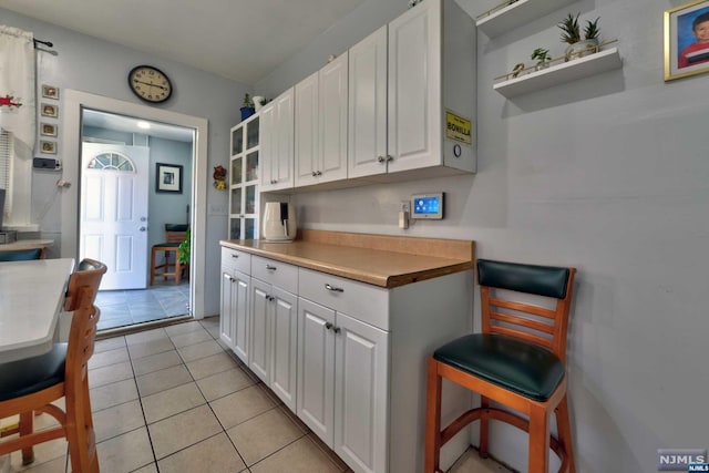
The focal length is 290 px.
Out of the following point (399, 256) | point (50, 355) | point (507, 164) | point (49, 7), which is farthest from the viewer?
point (49, 7)

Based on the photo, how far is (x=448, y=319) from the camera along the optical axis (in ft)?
4.28

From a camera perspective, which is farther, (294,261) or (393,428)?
(294,261)

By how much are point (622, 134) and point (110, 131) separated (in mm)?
6325

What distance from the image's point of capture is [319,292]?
1354 mm

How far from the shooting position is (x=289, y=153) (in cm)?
224

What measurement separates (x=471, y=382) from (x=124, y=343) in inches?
115

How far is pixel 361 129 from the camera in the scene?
162cm

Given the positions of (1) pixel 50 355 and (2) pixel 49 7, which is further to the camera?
(2) pixel 49 7

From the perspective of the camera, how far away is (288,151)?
2252 millimetres

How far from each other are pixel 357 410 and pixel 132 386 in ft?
5.50

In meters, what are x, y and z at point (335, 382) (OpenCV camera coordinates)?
(-0.09, 0.64, 1.27)

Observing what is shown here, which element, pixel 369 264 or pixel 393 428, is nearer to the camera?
pixel 393 428

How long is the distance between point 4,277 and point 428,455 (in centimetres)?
182

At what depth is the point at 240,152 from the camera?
122 inches

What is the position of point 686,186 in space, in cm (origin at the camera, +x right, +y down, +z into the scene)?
(111, -17, 97)

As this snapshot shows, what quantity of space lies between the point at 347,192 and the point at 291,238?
0.66m

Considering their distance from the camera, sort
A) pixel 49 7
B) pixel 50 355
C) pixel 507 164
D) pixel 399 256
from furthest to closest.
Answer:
pixel 49 7 > pixel 399 256 > pixel 507 164 > pixel 50 355

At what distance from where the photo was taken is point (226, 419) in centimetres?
161

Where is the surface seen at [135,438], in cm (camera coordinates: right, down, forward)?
(-111, 102, 146)

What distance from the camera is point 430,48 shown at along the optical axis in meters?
1.29

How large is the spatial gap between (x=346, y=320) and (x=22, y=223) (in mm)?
2763

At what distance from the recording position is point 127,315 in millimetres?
3201
